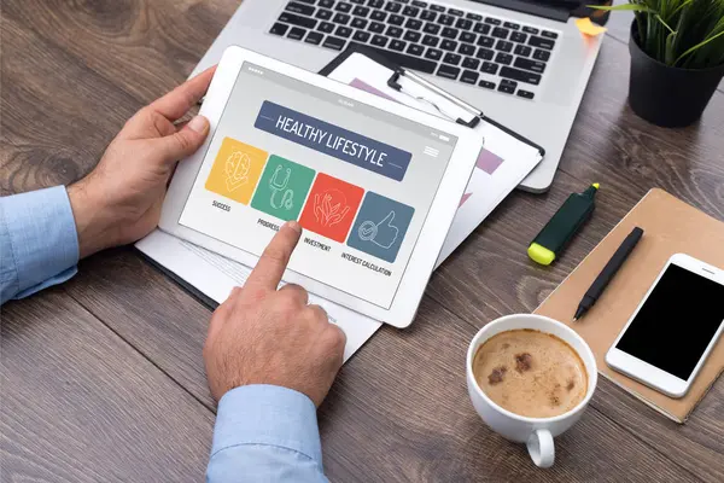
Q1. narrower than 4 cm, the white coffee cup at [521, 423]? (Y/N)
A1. N

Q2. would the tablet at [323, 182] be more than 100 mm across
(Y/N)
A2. Y

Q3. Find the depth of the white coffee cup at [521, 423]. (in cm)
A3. 91.5 cm

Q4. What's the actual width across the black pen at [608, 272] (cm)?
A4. 1.1 cm

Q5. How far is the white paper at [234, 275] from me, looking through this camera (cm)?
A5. 107.1 cm

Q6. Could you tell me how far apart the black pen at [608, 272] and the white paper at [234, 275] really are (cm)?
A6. 32.8 cm

